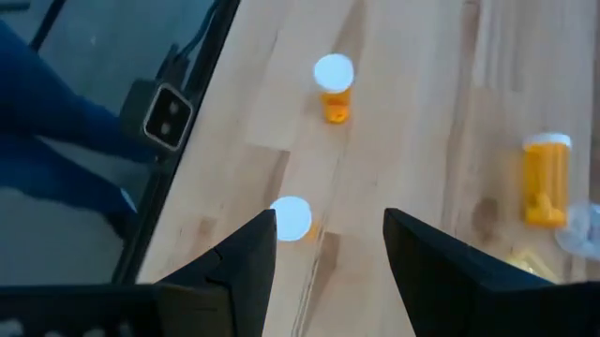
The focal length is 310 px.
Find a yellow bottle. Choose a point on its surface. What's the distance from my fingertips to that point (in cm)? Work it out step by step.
Where the fingertips would meet: at (336, 220), depth ≈ 10.9 cm
Yellow bottle: at (547, 146), depth ≈ 20.7 cm
Forward = object depth − fingertip depth = 20.7 − 10.9 = 9.8 cm
Right of the fingertips ≈ 15.5 cm
Down from the fingertips ≈ -3.4 cm
Distance = √(forward² + right² + down²) = √(9.8² + 15.5² + (-3.4)²) = 18.7 cm
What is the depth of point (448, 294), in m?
0.067
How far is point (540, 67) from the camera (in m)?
0.244
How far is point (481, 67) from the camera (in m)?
0.251
